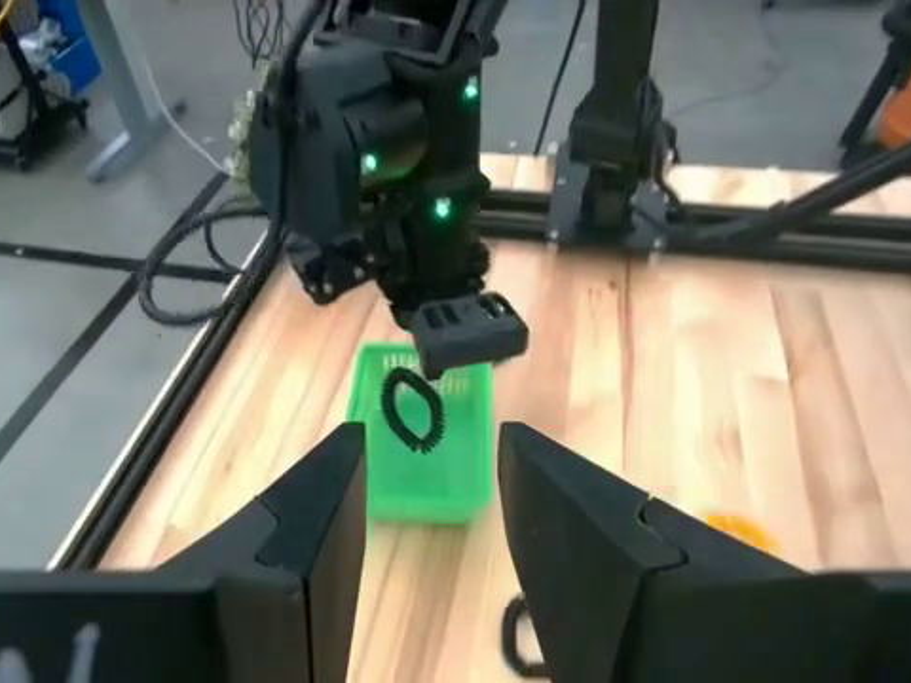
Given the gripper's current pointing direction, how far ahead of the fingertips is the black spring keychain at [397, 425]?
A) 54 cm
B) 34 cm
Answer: B
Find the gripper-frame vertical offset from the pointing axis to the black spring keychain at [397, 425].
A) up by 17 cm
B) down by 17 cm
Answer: B
